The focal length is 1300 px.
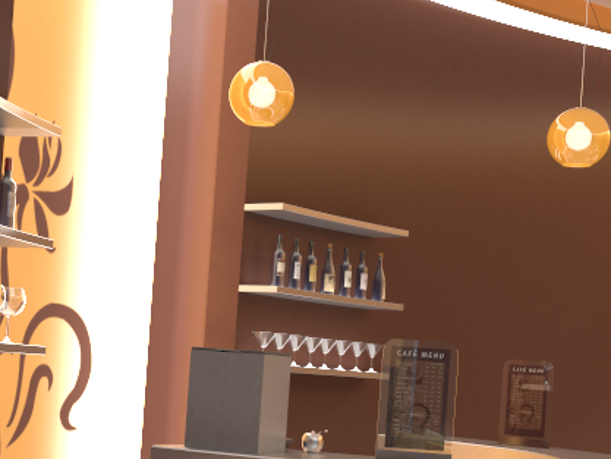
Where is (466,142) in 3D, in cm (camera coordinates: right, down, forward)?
(104, -55, 884)

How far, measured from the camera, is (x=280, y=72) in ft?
19.6

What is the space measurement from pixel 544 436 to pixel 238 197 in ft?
6.86

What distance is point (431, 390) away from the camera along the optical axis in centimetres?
444

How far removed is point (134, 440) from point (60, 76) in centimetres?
219

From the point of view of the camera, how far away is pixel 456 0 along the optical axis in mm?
8896

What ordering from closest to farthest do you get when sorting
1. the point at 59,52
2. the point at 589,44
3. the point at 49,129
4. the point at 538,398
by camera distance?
1. the point at 49,129
2. the point at 538,398
3. the point at 59,52
4. the point at 589,44

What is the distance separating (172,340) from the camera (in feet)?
26.7

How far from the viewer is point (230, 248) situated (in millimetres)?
7191

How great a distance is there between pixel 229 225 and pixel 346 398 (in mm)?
1451

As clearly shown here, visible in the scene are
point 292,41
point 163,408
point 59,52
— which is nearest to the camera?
point 59,52

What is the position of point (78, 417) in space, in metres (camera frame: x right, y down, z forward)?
(-1.25, 1.03, 7.04)

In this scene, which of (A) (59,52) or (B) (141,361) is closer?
(A) (59,52)

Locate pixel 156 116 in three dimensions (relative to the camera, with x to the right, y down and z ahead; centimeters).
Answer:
(-89, -67, 778)

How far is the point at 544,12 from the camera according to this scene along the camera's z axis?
9019 millimetres

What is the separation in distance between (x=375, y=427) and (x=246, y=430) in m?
3.97

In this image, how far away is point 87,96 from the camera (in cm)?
711

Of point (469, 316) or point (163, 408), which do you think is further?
point (469, 316)

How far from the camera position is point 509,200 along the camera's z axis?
29.8ft

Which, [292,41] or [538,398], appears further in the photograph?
[292,41]

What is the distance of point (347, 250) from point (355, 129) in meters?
0.78

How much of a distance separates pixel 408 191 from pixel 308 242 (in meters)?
1.02

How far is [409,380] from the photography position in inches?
174
